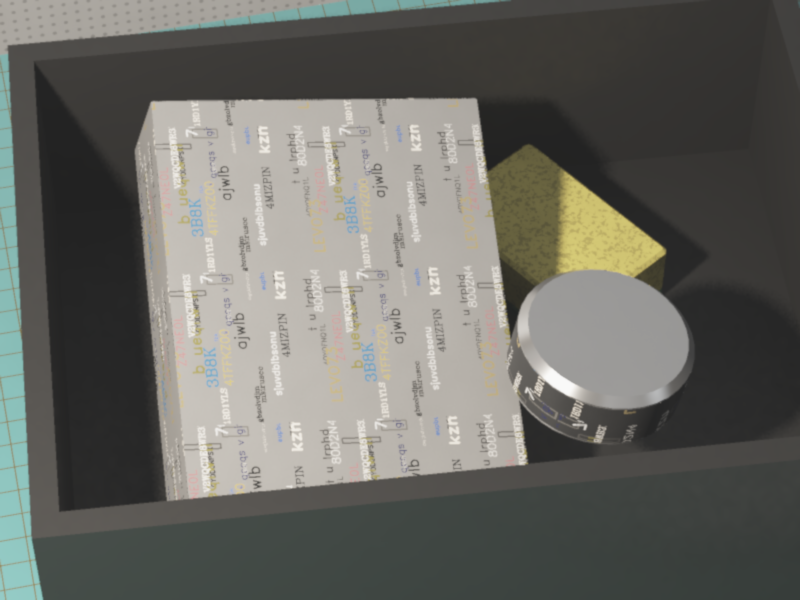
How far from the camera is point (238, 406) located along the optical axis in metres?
1.271

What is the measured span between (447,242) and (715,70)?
0.206 metres

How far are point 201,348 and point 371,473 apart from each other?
0.321 ft

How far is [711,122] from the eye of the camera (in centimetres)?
147.4

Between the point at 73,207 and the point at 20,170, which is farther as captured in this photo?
the point at 73,207

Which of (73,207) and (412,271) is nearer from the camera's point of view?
(412,271)

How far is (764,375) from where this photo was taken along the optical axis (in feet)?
4.584

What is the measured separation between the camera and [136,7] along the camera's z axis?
1.873 m

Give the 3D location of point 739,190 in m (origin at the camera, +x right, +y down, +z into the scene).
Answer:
(0.182, -0.059, 1.476)

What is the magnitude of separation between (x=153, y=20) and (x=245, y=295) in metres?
0.630

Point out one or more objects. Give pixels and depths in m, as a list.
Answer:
- box (323, 293): 1.301 m

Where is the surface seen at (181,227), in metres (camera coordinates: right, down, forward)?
(-0.103, -0.034, 1.297)

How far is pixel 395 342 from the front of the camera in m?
1.300

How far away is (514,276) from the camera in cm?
139.8

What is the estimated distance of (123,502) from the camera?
1348 millimetres

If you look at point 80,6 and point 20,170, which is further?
point 80,6

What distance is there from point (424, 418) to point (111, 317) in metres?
0.213

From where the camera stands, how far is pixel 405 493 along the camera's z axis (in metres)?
1.209
